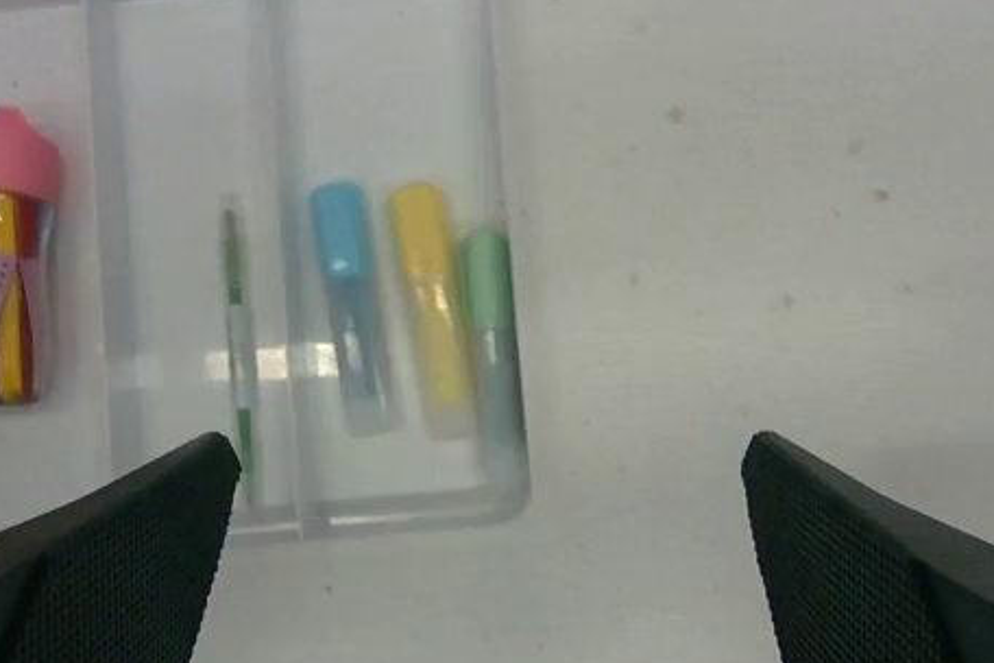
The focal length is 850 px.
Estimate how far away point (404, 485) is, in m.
0.398
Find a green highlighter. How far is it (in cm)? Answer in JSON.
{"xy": [485, 256], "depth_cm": 38.7}
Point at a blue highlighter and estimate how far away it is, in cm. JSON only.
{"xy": [341, 201], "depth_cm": 38.9}
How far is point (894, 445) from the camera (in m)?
0.408
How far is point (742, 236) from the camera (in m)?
0.411
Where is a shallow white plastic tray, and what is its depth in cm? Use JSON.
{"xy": [262, 79], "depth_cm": 40.6}
